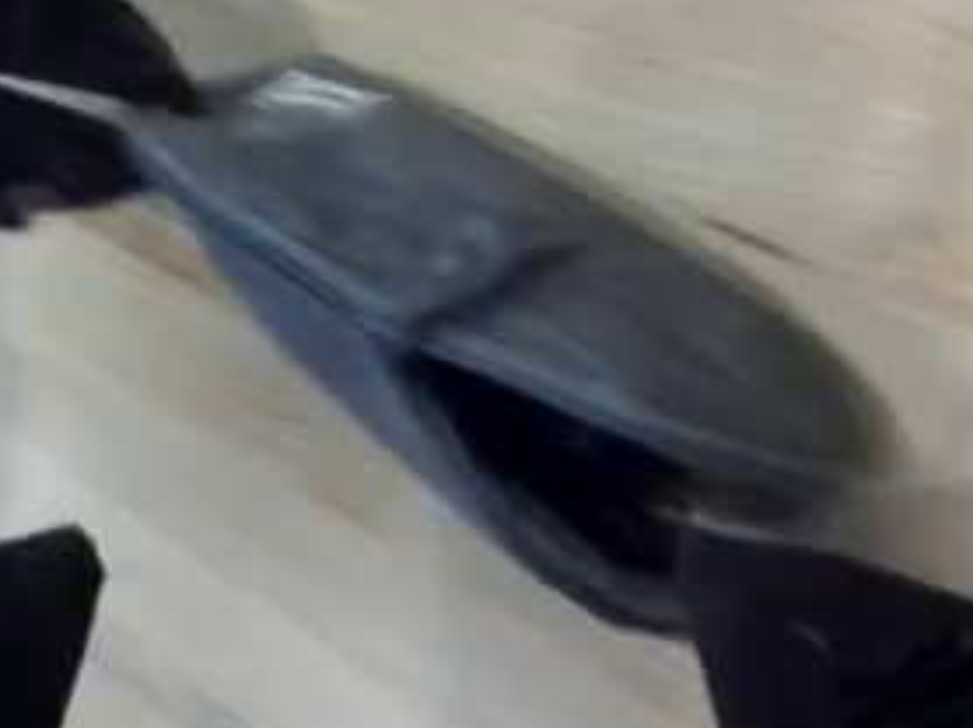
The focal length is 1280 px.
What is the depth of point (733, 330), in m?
0.314
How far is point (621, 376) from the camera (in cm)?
29.0
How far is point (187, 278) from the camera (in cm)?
46.5
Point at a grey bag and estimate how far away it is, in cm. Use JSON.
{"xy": [586, 383], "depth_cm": 28.8}
